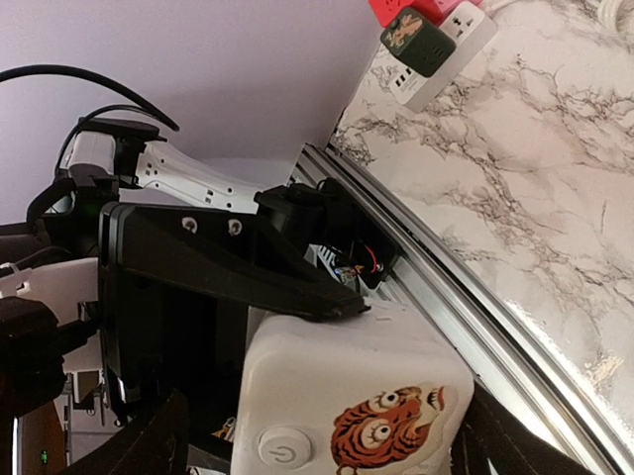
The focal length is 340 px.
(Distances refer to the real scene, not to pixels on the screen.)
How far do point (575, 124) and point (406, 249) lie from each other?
0.241 m

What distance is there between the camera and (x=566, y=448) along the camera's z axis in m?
0.199

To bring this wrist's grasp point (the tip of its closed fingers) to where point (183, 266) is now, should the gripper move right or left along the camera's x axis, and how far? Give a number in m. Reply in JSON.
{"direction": "left", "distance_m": 0.038}

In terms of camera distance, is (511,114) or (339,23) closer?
(511,114)

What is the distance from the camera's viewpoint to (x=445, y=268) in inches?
13.91

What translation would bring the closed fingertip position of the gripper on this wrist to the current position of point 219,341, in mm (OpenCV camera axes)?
(-42, -3, 53)

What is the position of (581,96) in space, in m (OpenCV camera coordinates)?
(0.253, -0.129, 0.230)

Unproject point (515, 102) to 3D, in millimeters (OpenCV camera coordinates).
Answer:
(214, -137, 292)

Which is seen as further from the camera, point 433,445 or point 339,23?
point 339,23

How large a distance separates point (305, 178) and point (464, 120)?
332mm

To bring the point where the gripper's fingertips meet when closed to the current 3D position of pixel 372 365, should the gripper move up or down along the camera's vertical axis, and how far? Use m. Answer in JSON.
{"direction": "up", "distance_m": 0.023}

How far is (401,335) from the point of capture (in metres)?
0.082

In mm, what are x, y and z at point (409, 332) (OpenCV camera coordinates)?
(26, 26, 85)

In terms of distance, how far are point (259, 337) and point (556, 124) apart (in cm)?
32.9

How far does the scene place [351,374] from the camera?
0.069 m

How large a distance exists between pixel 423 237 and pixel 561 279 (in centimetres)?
17.1

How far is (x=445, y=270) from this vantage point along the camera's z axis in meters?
0.353

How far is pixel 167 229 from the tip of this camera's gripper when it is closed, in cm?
7.0

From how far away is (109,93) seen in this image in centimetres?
44.0

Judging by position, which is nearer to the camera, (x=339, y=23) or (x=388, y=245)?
(x=388, y=245)

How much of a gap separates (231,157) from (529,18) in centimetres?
52.0

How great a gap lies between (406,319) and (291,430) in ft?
0.151

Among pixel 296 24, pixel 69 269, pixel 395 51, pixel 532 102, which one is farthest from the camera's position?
pixel 296 24

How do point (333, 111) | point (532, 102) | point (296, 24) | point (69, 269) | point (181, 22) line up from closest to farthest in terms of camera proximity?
1. point (69, 269)
2. point (532, 102)
3. point (181, 22)
4. point (296, 24)
5. point (333, 111)

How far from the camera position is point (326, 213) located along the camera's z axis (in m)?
0.434

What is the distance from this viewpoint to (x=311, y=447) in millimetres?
70

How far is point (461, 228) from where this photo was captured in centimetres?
34.2
